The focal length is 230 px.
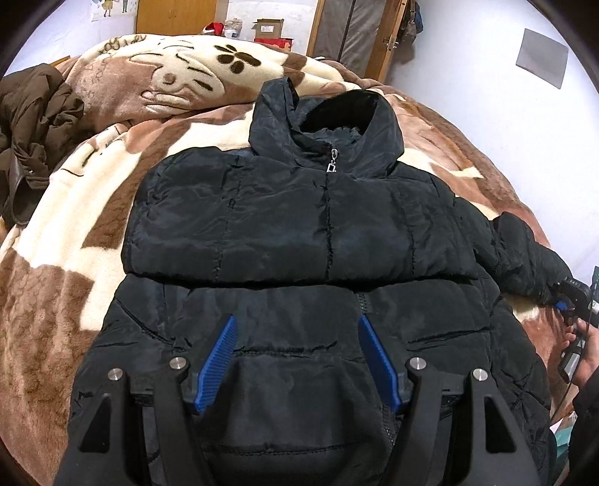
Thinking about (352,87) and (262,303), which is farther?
(352,87)

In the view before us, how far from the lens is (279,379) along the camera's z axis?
0.469 feet

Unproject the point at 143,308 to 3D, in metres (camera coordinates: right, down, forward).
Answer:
(-0.121, 0.042, 0.150)

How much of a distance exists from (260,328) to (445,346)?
0.559 ft

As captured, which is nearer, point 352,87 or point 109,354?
point 109,354

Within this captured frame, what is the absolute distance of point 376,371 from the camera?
82 millimetres

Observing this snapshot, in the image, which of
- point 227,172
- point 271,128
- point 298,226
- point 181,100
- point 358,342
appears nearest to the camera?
point 358,342

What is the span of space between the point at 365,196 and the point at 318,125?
24.6 cm

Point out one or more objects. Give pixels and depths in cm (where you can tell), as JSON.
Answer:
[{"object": "black hooded puffer jacket", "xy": [299, 224], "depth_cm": 20.6}, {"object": "wardrobe", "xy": [356, 29]}, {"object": "brown coat", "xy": [33, 123]}, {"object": "wooden door", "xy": [175, 14]}]

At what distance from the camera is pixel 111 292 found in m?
0.182

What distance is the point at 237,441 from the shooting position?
10.9 cm

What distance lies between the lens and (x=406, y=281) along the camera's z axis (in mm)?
215

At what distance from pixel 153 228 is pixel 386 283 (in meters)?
0.229

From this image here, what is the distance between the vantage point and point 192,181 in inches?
8.45

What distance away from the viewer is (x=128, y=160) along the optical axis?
1.025 ft

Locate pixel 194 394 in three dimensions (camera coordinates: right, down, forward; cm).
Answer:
(-3.3, 4.5, 6.0)

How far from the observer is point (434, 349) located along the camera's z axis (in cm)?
16.9

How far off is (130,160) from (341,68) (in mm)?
860
